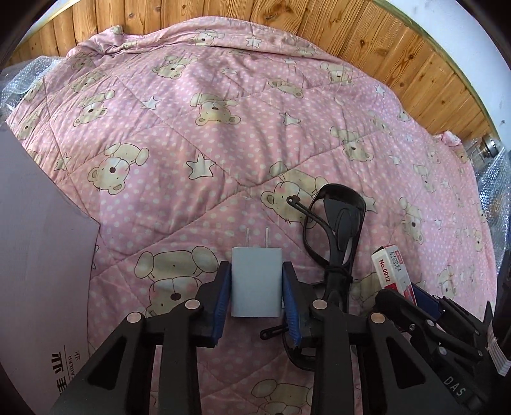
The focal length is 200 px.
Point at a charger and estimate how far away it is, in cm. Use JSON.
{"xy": [256, 268], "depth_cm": 11.0}
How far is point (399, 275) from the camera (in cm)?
11.5
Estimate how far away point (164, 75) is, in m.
0.20
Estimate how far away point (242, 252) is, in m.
0.11
